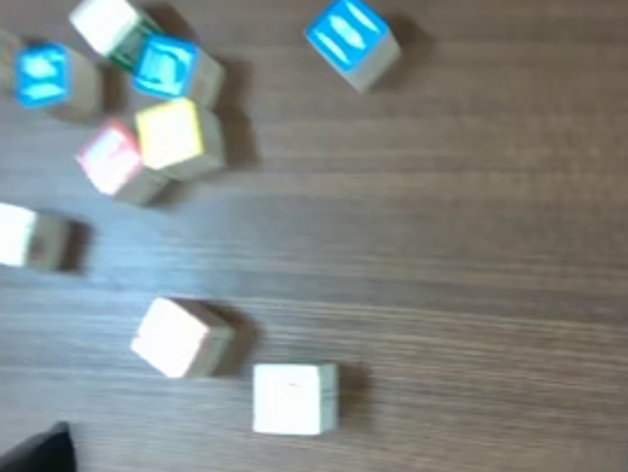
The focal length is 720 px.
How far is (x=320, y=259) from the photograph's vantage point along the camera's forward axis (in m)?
0.36

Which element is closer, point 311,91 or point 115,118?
point 311,91

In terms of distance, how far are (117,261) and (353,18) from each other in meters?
0.18

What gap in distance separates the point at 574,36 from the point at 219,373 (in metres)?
0.24

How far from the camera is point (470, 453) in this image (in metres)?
0.32

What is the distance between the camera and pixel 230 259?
0.37 metres

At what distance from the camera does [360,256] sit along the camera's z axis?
1.147 ft

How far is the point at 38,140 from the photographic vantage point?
1.379 feet

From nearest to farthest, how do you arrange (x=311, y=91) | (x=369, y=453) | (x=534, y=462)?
(x=534, y=462) < (x=369, y=453) < (x=311, y=91)

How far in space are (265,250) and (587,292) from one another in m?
0.16

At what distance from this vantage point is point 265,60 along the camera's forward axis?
38.0 cm

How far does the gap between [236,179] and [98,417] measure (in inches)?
5.68

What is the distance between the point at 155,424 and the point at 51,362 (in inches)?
2.81

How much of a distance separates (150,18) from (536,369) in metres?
0.28

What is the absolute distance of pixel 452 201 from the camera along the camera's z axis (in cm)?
33.9

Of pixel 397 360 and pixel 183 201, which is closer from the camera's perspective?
pixel 397 360

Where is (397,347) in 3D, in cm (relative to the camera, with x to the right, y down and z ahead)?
(4.0, 5.2, 33.8)

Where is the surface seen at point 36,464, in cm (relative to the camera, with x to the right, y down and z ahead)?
(-3.2, 2.6, 8.5)

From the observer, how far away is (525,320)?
32.1cm

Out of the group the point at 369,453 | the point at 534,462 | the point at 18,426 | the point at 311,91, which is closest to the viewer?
the point at 534,462

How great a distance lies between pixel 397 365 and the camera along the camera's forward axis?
0.34 metres

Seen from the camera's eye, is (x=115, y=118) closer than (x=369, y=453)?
No

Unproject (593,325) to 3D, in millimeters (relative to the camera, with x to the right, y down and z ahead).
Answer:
(124, 40, 312)
